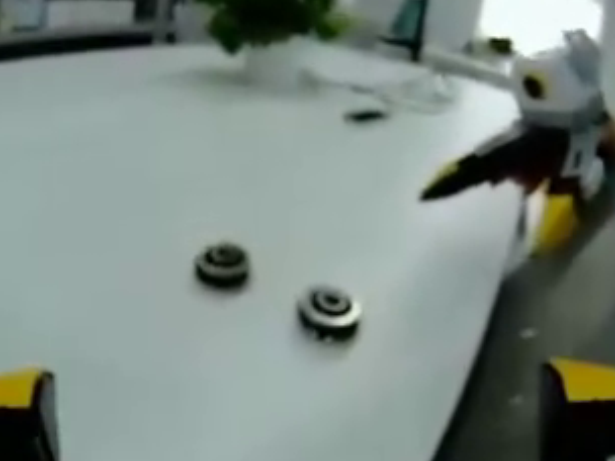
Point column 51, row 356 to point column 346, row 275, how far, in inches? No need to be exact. ~9 in
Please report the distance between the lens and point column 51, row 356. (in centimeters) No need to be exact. Point column 51, row 356 sits about 22 cm away.
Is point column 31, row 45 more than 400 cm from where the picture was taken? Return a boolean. false
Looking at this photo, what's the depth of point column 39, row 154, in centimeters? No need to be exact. It's about 45 cm away.
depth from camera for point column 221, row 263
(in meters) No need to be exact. Depth: 0.31 m.
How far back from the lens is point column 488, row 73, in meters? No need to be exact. 2.93 m.
